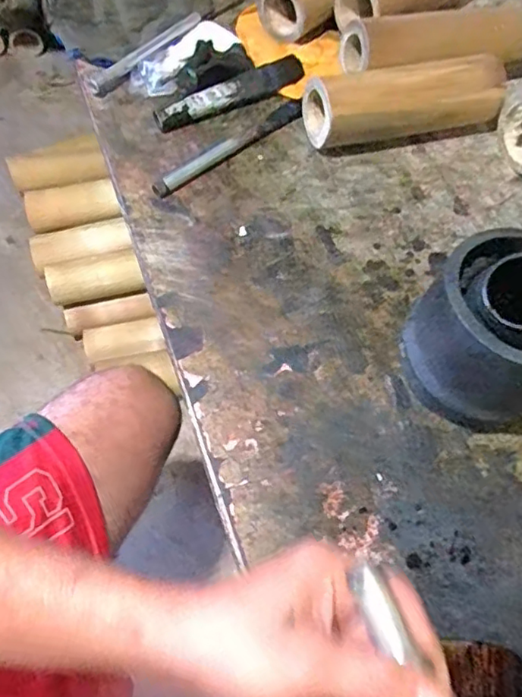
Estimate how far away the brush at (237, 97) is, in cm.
56.4
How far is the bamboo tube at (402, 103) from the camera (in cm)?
53.9
